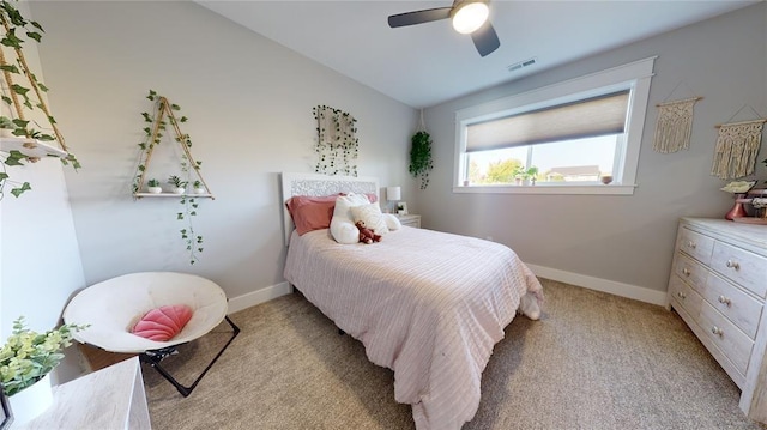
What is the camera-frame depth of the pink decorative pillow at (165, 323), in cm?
135.9
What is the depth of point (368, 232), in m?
1.97
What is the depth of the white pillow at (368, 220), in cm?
212.5
